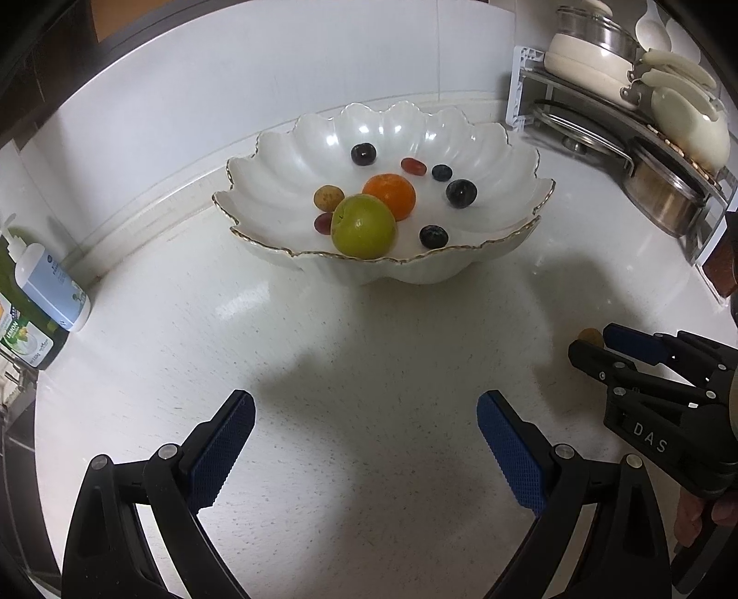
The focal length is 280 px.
Operator: From the camera's viewpoint, is the green apple at pixel (363, 226) closer in than point (535, 142)?
a) No b) Yes
Robot: b
Operator: Depth estimate for point (510, 363), please.
a) 8.2 centimeters b) 5.7 centimeters c) 11.7 centimeters d) 16.7 centimeters
Robot: d
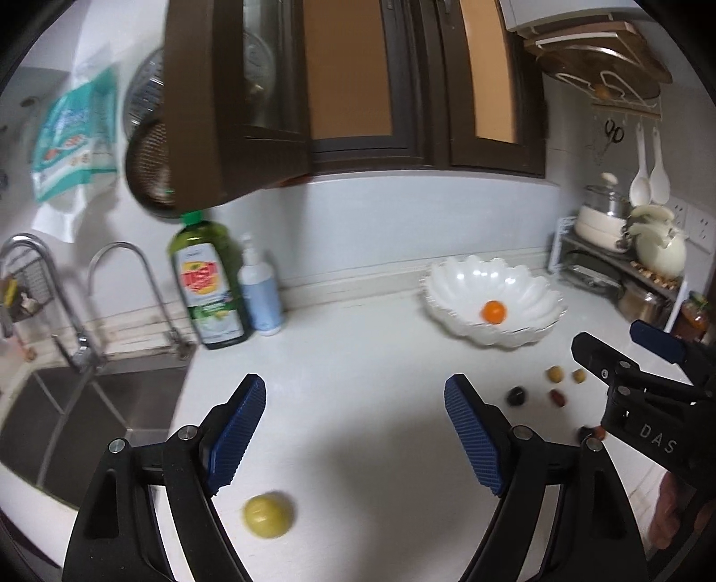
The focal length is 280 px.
Operator: From the camera's viewpoint, is point (172, 448) closer in than the counter at pixel (358, 349)?
a) No b) Yes
Robot: b
Operator: Depth estimate for point (154, 115), please.
a) 14.8 centimeters b) 28.9 centimeters c) 56.2 centimeters
Robot: b
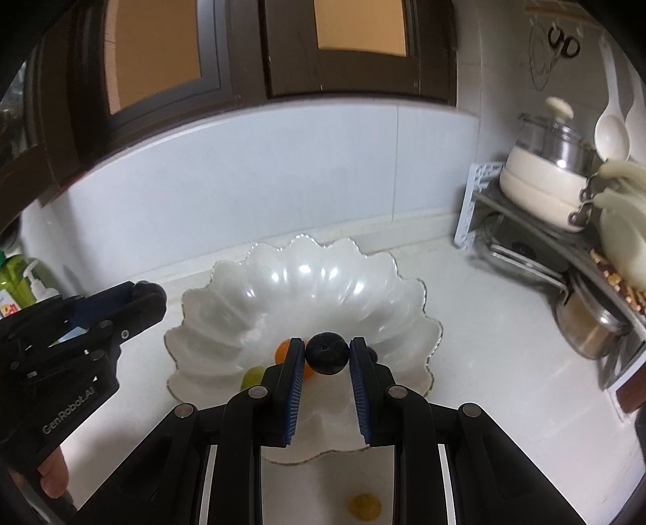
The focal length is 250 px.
Operator: From the camera's viewpoint, is the white counter at pixel (485, 364) closer in than the green fruit at pixel (253, 376)?
a) Yes b) No
Robot: b
Operator: Depth estimate for the smaller round dark fruit at pixel (326, 358), please.
a) 47.7 centimeters b) 5.6 centimeters c) 11.4 centimeters d) 23.3 centimeters
Robot: c
